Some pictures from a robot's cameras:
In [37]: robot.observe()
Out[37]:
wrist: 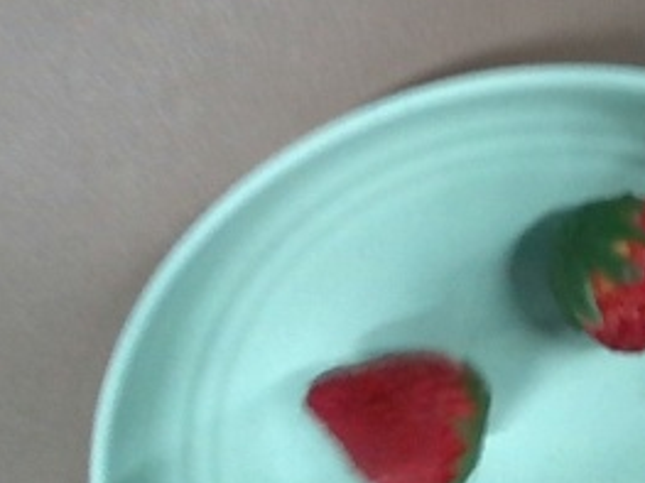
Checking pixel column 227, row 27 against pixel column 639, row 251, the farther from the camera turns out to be pixel column 227, row 27.
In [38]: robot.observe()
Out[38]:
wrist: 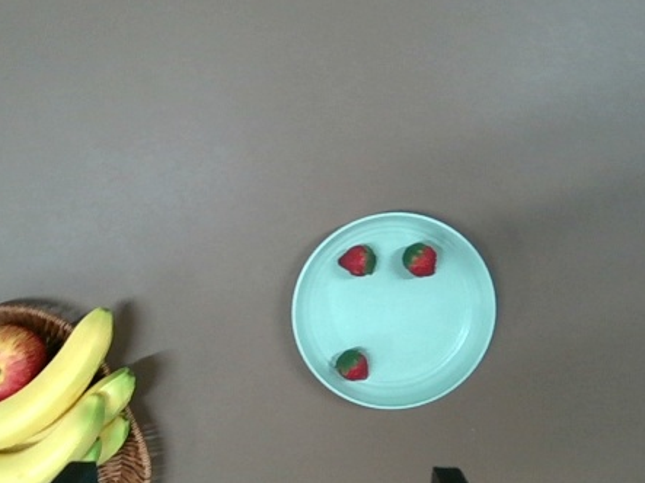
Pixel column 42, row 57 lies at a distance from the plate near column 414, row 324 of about 18 inches.
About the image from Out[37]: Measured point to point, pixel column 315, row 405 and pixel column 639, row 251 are 3 inches apart.
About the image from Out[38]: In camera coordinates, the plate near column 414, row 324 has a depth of 23 inches.
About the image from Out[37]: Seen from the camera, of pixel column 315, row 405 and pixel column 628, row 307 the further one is pixel column 315, row 405.
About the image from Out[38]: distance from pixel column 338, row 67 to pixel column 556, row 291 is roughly 12 inches
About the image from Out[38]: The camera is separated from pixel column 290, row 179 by 22 inches.
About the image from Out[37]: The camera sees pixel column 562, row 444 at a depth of 9 inches.
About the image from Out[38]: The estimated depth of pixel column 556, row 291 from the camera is 23 inches.
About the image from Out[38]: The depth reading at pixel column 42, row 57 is 21 inches.
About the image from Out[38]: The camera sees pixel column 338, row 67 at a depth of 22 inches.
